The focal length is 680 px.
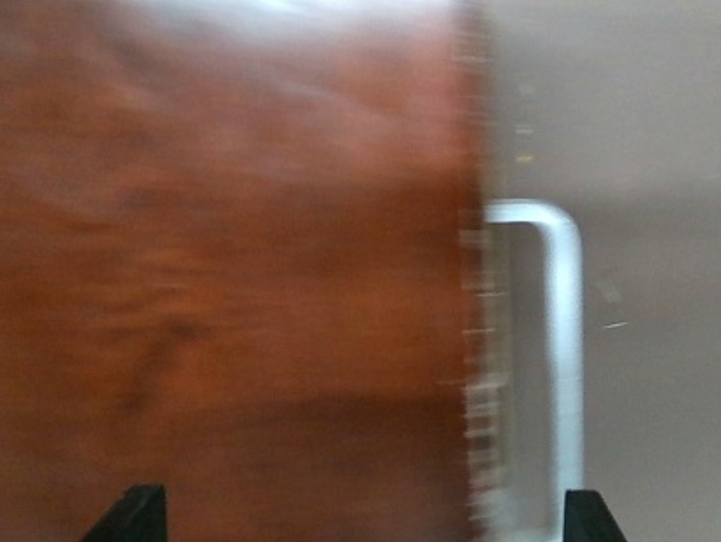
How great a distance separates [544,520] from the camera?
473 millimetres

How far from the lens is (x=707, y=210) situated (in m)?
0.400

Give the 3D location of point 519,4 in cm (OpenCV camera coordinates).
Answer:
(9.3, -15.6, 38.2)

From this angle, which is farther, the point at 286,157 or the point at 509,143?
the point at 509,143

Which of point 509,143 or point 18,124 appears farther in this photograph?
point 509,143

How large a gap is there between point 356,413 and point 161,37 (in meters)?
0.139

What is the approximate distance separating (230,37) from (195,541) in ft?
0.600

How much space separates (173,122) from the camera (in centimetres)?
21.6

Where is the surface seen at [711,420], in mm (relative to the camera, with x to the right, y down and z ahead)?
(235, 100, 437)

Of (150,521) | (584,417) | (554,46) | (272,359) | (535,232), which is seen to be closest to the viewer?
(150,521)

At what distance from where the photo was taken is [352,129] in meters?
0.210

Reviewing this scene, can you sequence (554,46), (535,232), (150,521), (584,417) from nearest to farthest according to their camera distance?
1. (150,521)
2. (554,46)
3. (535,232)
4. (584,417)

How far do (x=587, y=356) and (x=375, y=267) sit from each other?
0.264m

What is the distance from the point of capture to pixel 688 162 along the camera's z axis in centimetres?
39.4

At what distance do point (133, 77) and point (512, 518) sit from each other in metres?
0.395

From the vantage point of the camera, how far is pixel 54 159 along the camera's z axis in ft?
0.736

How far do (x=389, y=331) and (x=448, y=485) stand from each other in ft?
0.203

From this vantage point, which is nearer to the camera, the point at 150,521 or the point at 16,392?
the point at 150,521

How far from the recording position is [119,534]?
132 millimetres

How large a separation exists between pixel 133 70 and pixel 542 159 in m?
0.264

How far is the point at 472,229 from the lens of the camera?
0.708 feet

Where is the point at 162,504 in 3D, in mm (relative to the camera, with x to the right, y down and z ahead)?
(-44, 52, 155)

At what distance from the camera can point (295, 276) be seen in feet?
0.743
